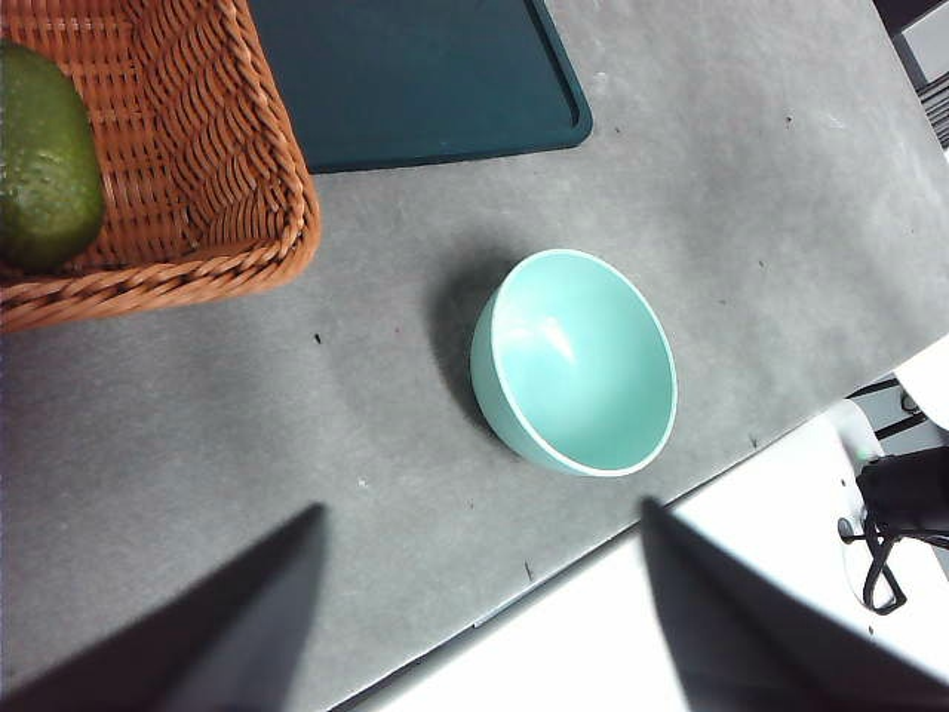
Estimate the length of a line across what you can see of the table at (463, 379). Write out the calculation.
Physical size ≈ 24.2 cm
Endpoints: (338, 176), (574, 560)
Apparent size = √((574 − 338)² + (560 − 176)²) = 451 px
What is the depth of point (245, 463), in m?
0.287
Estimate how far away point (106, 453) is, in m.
0.260
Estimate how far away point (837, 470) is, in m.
0.517
